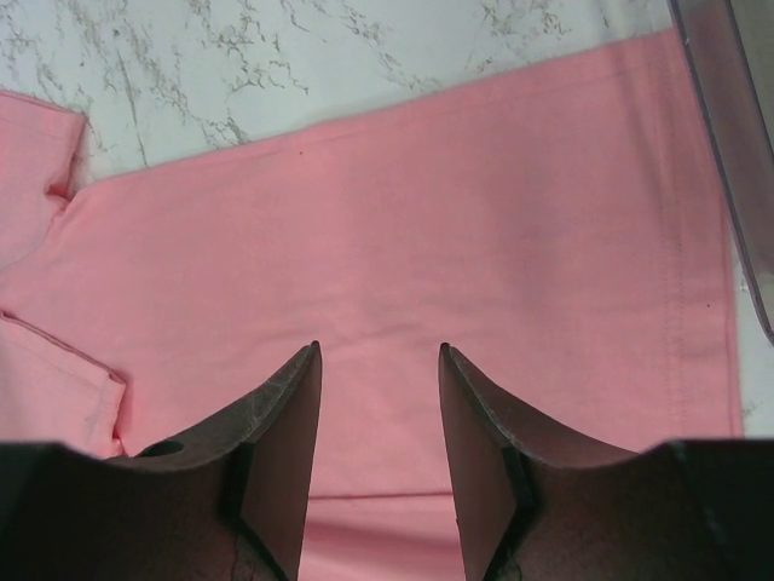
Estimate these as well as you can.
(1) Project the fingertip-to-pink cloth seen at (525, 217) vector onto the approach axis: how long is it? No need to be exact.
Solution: Around 10 cm to go.
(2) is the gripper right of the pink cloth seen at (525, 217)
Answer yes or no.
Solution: no
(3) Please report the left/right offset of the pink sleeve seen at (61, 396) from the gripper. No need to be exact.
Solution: Should be 25 cm to the left.
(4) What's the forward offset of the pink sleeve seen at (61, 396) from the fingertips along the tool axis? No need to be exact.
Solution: About 10 cm along the axis.
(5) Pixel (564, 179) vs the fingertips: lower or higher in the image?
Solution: Pixel (564, 179) is higher in the image.
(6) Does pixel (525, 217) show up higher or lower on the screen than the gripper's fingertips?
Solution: In the frame, pixel (525, 217) appears higher than the gripper's fingertips.
